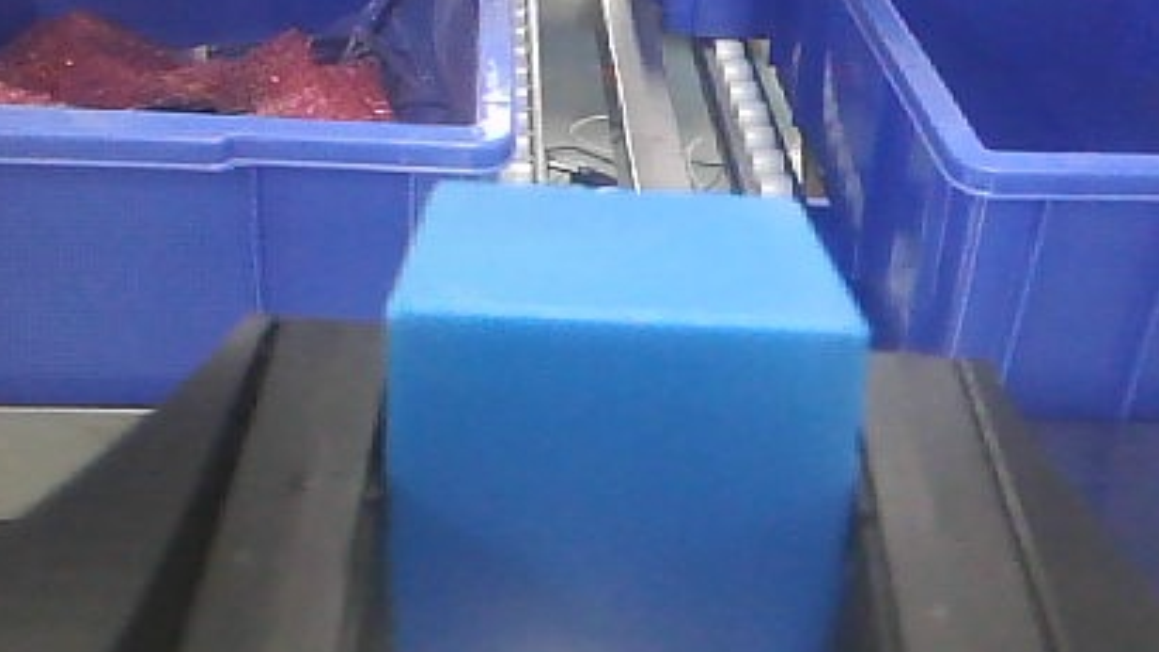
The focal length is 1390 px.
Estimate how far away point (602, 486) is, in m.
0.098
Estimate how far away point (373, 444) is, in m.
0.095
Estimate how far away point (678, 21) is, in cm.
109.8
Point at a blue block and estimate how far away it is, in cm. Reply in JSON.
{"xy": [624, 484], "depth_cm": 9.7}
